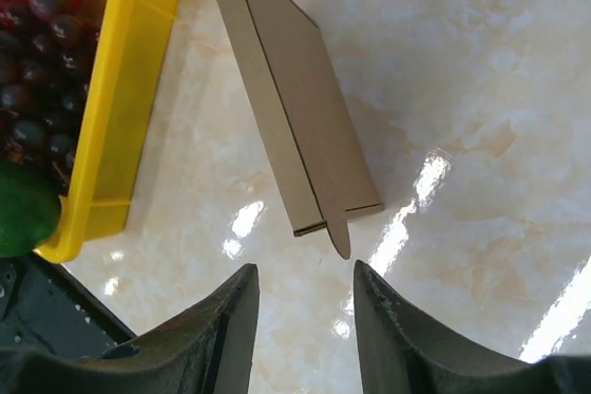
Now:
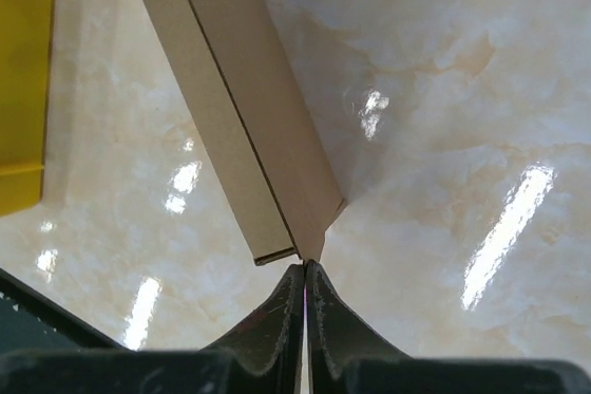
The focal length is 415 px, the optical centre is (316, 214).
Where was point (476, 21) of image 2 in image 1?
[500, 111]
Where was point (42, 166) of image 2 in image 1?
[129, 202]
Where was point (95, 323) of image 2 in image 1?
hidden
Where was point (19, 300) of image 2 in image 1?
[91, 314]
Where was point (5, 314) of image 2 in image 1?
[78, 324]
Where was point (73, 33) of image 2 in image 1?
[170, 99]
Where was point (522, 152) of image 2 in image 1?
[539, 227]
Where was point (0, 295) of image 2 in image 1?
[77, 307]
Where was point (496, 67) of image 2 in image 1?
[516, 150]
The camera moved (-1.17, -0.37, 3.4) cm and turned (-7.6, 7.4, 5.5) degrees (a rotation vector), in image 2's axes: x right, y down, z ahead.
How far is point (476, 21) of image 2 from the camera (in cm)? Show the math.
Same point in image 1: (500, 111)
Lens distortion: small
Corrected for the turn = (500, 111) rotated by (7.6, -7.4, -5.5) degrees = (433, 42)
Disparity in x = 433 - 476 = -43 px
Pixels from centre = 433 - 316 = 117 px
Depth = (focal length * move right - pixels from centre * move ahead) / disparity = (415 * (-1.17) - 117 * 3.4) / (-43) = (-485.55 - 397.8) / (-43) = -883.35 / (-43) = 20.5 cm
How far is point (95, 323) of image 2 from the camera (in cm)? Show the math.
Same point in image 1: hidden, so can't triangulate
Depth ~ 31.3 cm
